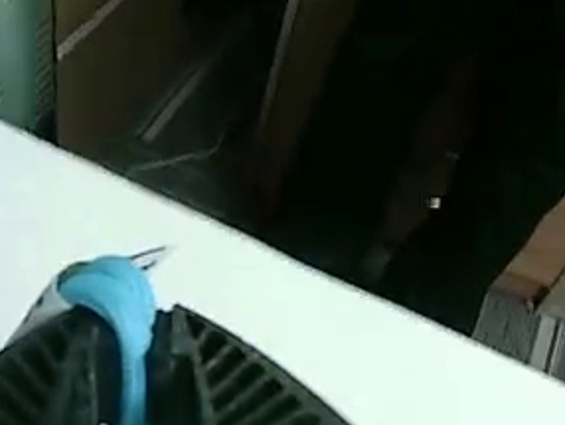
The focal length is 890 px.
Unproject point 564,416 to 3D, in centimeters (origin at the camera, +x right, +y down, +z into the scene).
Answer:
(14.1, 10.3, 47.1)

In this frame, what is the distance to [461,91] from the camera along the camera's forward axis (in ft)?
4.258

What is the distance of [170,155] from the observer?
5.891 feet

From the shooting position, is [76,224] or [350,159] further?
[350,159]

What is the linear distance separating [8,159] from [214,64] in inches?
60.65

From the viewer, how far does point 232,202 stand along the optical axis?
172.3 centimetres

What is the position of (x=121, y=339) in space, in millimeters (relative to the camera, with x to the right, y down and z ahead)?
(-24, 19, 133)

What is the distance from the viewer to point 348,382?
0.455 meters

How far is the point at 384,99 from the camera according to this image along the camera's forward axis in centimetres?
123.3

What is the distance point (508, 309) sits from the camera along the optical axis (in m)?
1.665

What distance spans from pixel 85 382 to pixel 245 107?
1.836 m

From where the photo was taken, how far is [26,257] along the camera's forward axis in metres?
0.463

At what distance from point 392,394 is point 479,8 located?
29.39 inches

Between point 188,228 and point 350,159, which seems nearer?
point 188,228

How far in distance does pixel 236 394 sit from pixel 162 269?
0.369 meters

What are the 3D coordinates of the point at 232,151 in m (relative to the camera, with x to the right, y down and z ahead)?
(-0.103, -0.126, 1.834)

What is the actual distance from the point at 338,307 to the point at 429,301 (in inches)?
39.43

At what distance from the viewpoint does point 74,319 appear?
0.132 meters

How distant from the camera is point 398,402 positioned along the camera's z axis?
45.4cm

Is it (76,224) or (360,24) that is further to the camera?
(360,24)

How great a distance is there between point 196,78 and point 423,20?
918mm
